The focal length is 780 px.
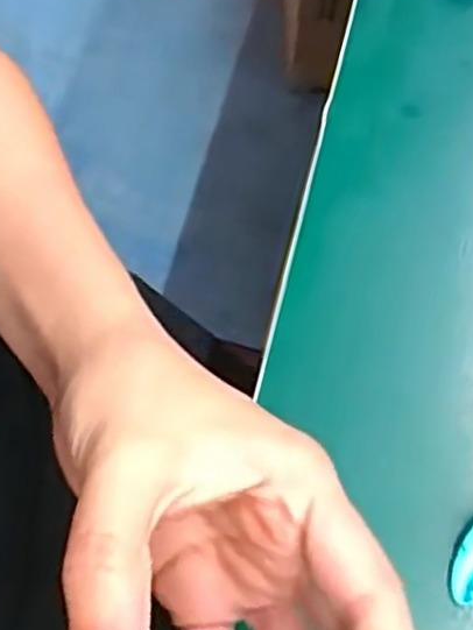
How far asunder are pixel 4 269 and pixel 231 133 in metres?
0.861

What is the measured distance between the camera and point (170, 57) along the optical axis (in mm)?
1102

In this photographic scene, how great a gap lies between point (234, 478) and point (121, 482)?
3.0cm

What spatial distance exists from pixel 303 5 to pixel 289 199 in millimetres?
261

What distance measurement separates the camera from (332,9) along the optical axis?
2.969 ft

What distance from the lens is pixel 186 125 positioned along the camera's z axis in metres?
1.058

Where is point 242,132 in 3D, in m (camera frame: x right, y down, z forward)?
(0.009, -0.267, 1.110)

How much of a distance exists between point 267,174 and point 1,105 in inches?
30.28

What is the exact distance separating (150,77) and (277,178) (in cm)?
23.9

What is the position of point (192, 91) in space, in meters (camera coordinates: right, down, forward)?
(-0.062, -0.317, 1.069)

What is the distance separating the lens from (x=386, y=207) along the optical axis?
0.320 meters

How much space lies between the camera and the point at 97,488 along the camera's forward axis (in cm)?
19.5

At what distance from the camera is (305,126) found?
42.90 inches

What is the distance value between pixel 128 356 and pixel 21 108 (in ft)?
0.543

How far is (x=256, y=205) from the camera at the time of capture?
3.514ft

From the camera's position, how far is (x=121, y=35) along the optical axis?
113.2 cm

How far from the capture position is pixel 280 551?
21.4 centimetres

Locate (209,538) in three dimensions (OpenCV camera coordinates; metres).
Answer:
(-0.008, 0.063, 0.239)
